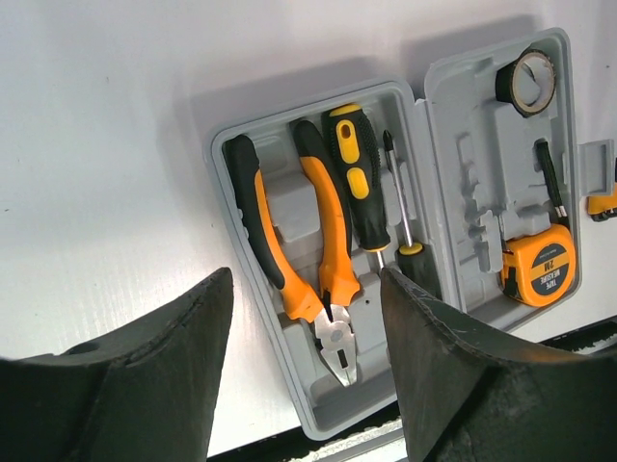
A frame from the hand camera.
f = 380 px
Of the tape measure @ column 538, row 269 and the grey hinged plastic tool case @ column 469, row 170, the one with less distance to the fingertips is the grey hinged plastic tool case.
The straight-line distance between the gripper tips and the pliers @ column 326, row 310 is 7.5 cm.
